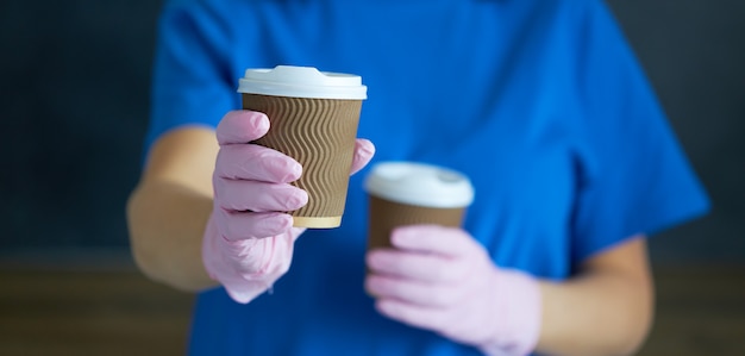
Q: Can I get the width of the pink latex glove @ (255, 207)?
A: Just about 10.9 centimeters.
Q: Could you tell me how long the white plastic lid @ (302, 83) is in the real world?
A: It's about 8.9 centimeters long.
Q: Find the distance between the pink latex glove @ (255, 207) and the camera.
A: Close to 89.3 centimeters.
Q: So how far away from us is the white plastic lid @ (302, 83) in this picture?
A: I'd estimate 89.7 centimeters.
